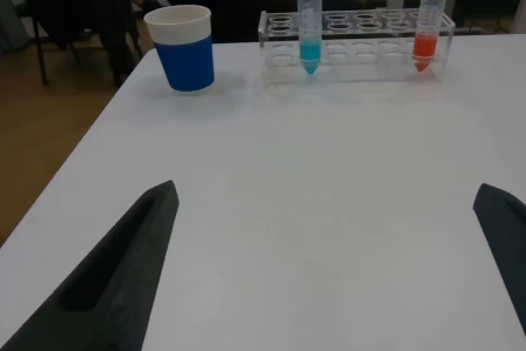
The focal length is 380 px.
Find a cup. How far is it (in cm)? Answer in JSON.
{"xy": [179, 24], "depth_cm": 41.8}
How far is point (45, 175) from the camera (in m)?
1.583
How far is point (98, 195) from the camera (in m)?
0.348
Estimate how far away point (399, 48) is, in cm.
56.6
